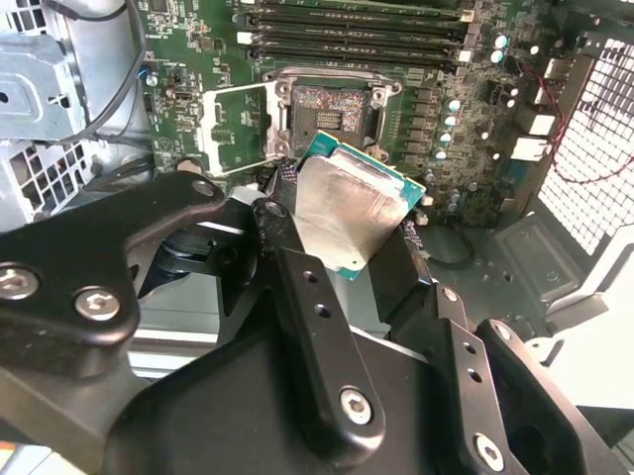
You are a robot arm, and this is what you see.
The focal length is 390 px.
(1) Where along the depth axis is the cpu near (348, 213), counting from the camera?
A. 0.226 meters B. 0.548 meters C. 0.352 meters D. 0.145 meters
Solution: D. 0.145 meters
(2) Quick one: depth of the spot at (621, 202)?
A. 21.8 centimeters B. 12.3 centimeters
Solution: A. 21.8 centimeters
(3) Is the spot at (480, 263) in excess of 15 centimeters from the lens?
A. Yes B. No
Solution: A. Yes
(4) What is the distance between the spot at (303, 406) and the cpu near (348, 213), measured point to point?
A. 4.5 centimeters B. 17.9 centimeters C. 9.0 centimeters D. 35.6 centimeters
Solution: C. 9.0 centimeters
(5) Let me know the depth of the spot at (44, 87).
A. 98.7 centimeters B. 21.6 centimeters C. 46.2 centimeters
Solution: B. 21.6 centimeters
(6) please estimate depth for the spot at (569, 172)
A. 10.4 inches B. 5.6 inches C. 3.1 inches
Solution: A. 10.4 inches
